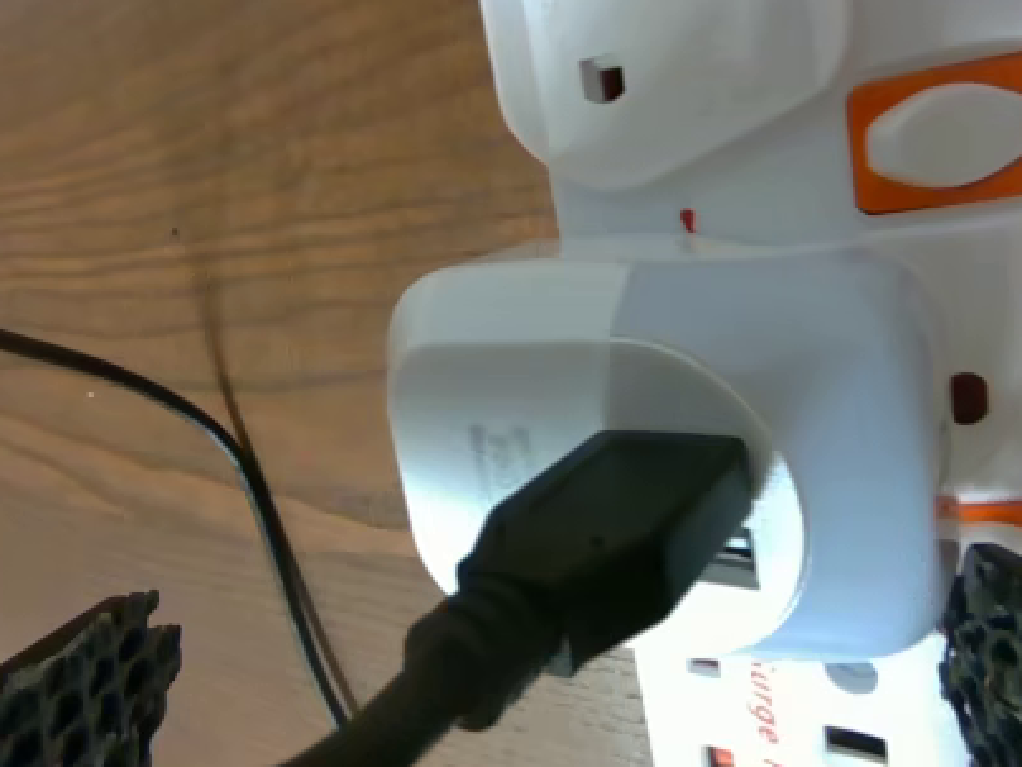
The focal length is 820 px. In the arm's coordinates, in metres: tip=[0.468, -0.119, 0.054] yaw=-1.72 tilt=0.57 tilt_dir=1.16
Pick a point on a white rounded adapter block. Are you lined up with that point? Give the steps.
White rounded adapter block: at (638, 335)
Where the gripper would land: (712, 440)
Gap right in the picture ≈ 0.011 m (as if seen from straight overhead; perspective puts the point's pixel left of the landing spot)
Gap up in the picture ≈ 0.037 m
Picture right, in the arm's axes = (cos(yaw), sin(yaw)) = (cos(-1.72), sin(-1.72)) = (-0.149, -0.989)
Picture up, in the arm's axes = (-sin(yaw), cos(yaw)) = (0.989, -0.149)
Move = gap right × picture right + gap up × picture up = 0.011 × (-0.149, -0.989) + 0.037 × (0.989, -0.149) = (0.035, -0.016) m
Goal = tip + move = (0.468, -0.119) + (0.035, -0.016) = (0.503, -0.135) m
Distance to move = √(0.035² + (-0.016)²) = 0.038 m
Lined up (within 0.02 m)? 0.038 ≥ 0.02, so no
